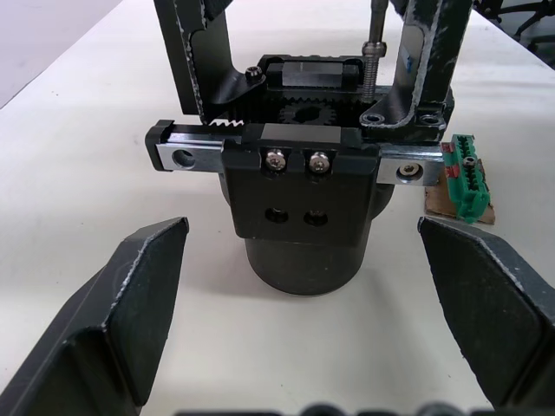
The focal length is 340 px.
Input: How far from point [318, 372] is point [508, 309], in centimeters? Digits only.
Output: 6.2
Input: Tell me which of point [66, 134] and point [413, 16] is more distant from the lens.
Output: point [66, 134]
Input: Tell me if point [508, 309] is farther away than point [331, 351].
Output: nope
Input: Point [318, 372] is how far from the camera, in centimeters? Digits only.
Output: 10.7
